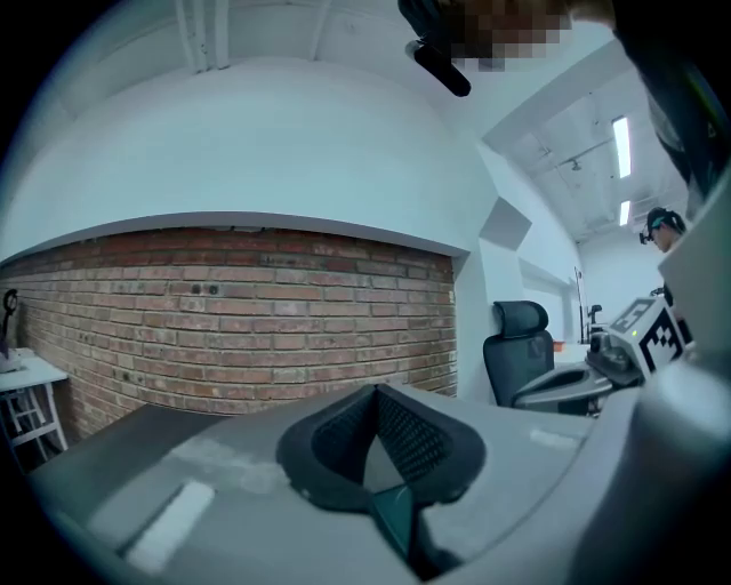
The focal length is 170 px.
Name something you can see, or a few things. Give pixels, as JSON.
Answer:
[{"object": "box", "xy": [401, 517]}]

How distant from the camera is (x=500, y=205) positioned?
1.945ft

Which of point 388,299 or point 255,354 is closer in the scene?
point 255,354

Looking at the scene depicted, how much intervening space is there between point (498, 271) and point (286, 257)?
3.003ft

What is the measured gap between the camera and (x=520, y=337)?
56.7 centimetres

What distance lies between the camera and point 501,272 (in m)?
0.702

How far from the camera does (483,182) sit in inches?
24.77

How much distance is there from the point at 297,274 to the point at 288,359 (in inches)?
11.89

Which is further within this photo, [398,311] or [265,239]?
[398,311]

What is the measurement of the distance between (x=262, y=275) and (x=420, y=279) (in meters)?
0.644

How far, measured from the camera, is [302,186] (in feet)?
1.611

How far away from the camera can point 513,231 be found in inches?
27.29

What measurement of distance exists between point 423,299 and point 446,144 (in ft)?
3.018

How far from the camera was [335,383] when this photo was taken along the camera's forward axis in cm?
59.4

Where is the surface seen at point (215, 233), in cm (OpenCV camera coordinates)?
(-56.6, -22.5, 49.7)

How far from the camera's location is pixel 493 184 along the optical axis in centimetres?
58.4

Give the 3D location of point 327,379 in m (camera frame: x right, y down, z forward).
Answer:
(-0.150, 0.316, 0.586)
